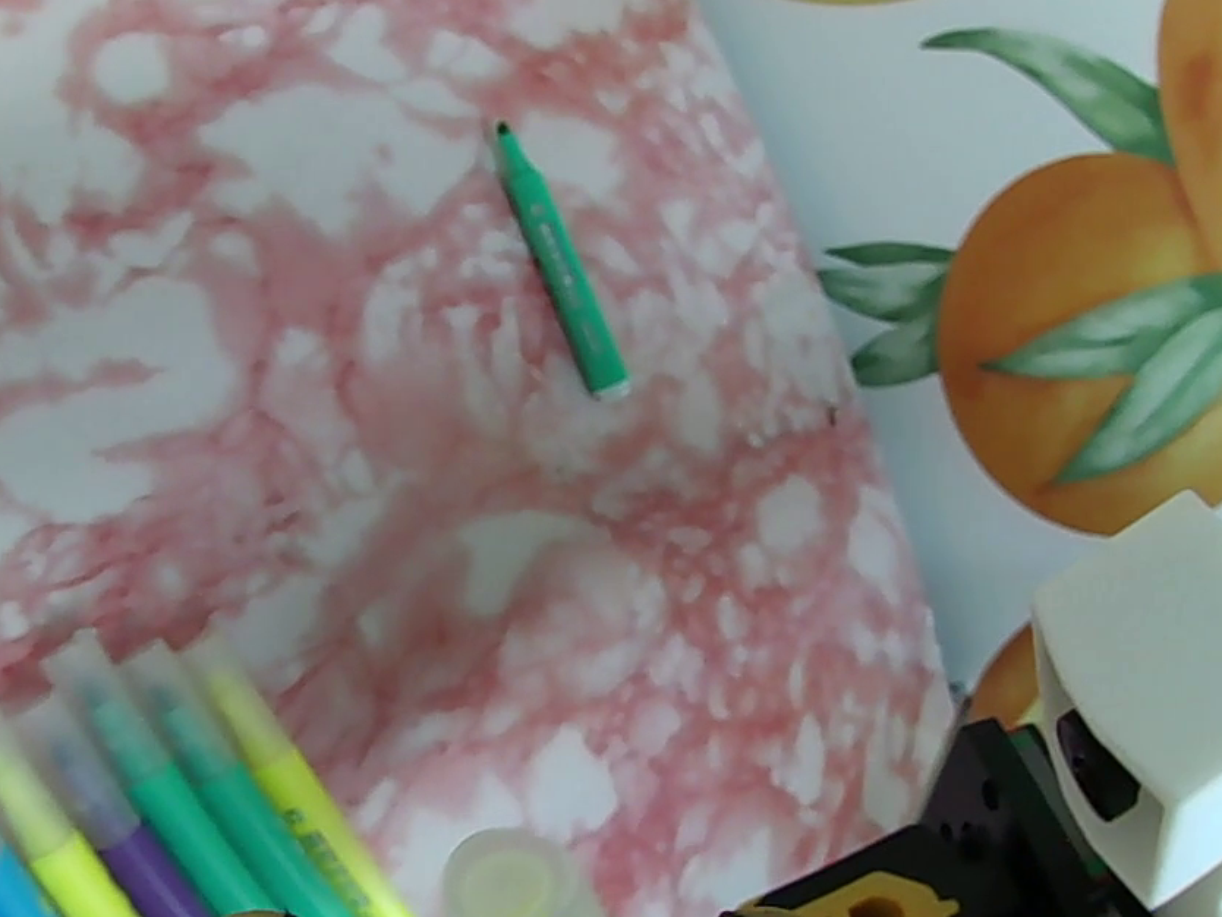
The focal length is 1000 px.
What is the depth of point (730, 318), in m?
0.520
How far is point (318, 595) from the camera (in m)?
0.275
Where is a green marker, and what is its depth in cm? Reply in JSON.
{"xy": [560, 267], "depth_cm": 39.1}
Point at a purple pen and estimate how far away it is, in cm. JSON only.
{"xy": [57, 746], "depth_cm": 19.4}
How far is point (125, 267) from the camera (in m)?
0.252
